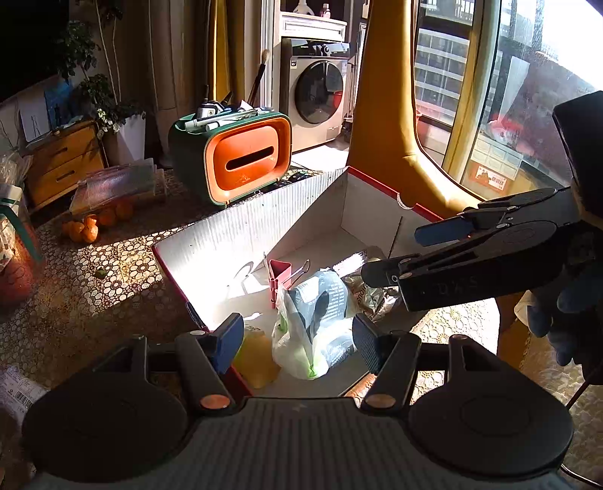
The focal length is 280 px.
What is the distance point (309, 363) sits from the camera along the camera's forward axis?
20.8 cm

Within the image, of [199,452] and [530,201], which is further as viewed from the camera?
[530,201]

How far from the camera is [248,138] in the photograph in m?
0.433

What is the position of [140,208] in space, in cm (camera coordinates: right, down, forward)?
(-30.2, -8.1, 47.5)

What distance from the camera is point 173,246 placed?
0.871 ft

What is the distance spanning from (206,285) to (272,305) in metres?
0.083

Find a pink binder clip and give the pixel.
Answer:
(280,279)

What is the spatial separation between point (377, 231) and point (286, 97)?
1.552 m

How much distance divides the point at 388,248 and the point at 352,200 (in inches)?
3.48

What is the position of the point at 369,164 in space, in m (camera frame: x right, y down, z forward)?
(0.184, -0.225, 0.692)

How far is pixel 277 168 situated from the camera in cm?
52.0

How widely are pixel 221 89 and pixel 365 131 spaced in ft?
3.684

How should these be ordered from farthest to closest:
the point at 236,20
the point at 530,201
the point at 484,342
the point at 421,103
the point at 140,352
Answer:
the point at 421,103 > the point at 236,20 > the point at 484,342 > the point at 530,201 > the point at 140,352

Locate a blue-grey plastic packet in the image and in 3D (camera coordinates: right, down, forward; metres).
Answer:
(320, 305), at (0.020, 0.049, 0.247)

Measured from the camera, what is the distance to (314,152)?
199.3cm

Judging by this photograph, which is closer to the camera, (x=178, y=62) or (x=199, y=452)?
(x=199, y=452)

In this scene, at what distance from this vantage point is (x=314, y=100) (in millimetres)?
1783

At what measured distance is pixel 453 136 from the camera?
901 mm

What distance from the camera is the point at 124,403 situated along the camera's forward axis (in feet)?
0.168

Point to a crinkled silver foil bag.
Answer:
[371,294]

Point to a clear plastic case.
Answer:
[121, 183]
